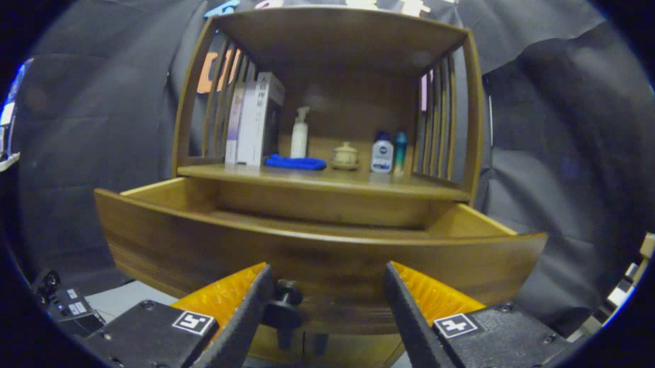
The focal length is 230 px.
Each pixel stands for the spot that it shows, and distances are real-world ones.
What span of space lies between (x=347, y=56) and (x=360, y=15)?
22.0cm

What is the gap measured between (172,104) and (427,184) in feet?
4.18

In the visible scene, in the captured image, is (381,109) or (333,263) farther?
(381,109)

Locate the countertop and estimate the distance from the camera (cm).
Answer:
(328,180), 38.9 cm

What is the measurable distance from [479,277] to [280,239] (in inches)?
6.89

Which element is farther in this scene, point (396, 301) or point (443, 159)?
point (443, 159)

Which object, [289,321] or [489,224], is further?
[489,224]

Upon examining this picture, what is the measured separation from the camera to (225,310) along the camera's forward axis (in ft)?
0.27

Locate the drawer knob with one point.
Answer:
(286,298)

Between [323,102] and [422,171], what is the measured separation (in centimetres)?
38.3

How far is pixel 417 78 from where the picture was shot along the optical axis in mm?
623

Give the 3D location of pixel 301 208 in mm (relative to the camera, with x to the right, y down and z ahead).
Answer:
(-57, 62, 494)

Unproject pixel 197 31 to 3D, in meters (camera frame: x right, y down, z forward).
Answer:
(-0.802, -1.041, 0.871)

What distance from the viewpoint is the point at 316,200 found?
1.602 feet

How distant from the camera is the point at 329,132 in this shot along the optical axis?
0.68 m

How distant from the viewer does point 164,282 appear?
0.560 ft

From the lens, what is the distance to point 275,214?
1.641ft

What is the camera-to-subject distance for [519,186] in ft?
2.19

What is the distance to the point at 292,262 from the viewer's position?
156 millimetres
